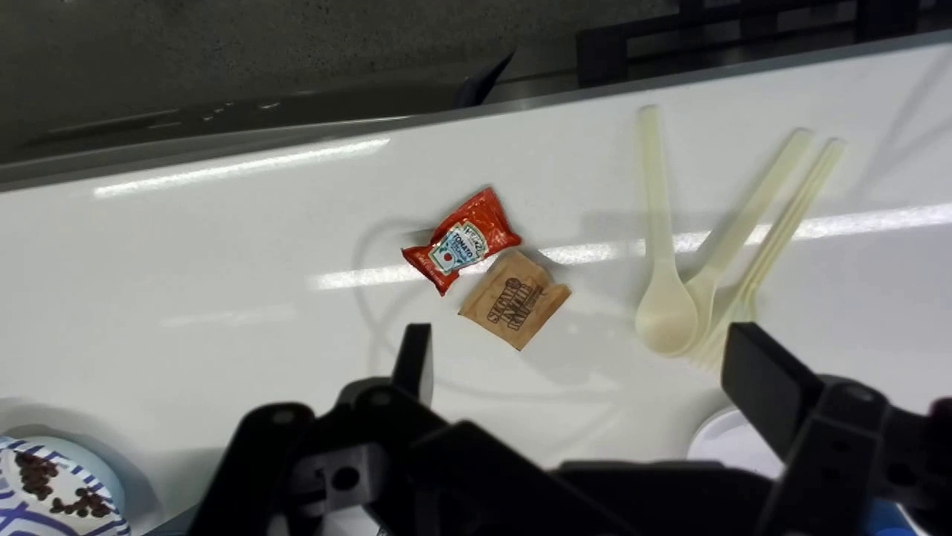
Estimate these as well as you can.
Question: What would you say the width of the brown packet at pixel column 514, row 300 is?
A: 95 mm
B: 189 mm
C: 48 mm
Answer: C: 48 mm

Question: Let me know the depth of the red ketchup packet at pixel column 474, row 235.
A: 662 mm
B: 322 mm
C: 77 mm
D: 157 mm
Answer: B: 322 mm

